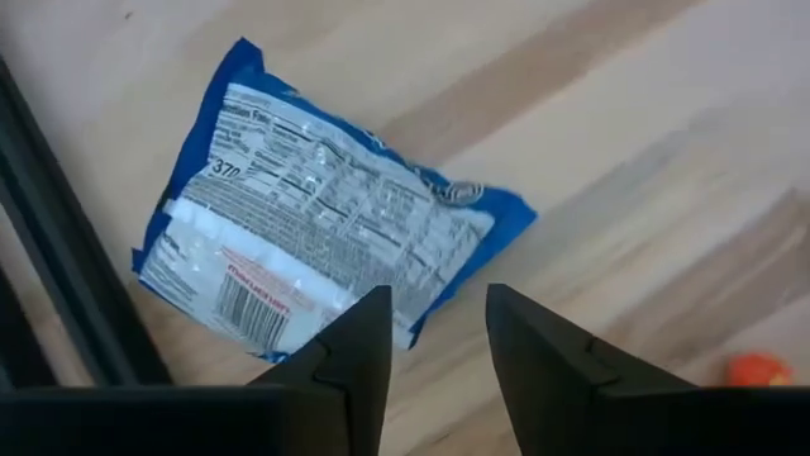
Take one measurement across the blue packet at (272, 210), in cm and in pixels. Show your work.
Real size ≈ 12.2 cm
Edges: (178, 156), (440, 306)
Size in the image = √((440 - 178)² + (306 - 156)²) = 302 px
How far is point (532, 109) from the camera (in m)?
0.19
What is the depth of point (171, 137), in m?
0.21
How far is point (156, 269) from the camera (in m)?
0.16
